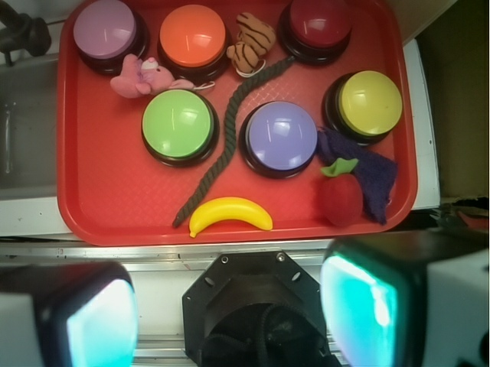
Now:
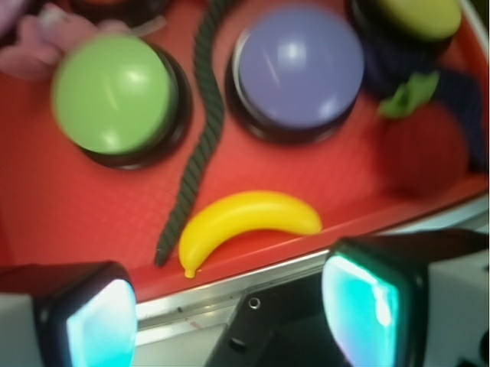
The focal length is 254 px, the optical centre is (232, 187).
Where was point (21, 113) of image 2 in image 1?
[109, 112]
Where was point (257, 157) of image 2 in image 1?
[247, 179]
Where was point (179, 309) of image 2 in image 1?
[178, 256]
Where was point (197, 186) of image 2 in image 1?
[209, 186]
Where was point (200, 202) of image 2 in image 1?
[208, 196]
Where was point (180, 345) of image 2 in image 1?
[173, 279]
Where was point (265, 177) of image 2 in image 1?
[249, 191]
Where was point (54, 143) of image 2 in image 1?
[127, 137]
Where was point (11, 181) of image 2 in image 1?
[91, 152]
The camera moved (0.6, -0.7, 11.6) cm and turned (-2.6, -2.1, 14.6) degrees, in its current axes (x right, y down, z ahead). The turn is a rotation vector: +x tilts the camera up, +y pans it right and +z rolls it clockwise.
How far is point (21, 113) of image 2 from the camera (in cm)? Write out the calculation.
Match in image 1: (109, 112)
Lens distortion: too large to triangulate
Depth ≈ 17.7 cm
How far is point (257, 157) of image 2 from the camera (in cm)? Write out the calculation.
Match in image 1: (247, 179)
Lens distortion: small
Without the rotation = (247, 179) rotated by (2.6, 2.1, -14.6) degrees = (252, 163)
Parallax in y = 163 - 157 = 6 px, too small to triangulate
Depth ≈ 17.3 cm
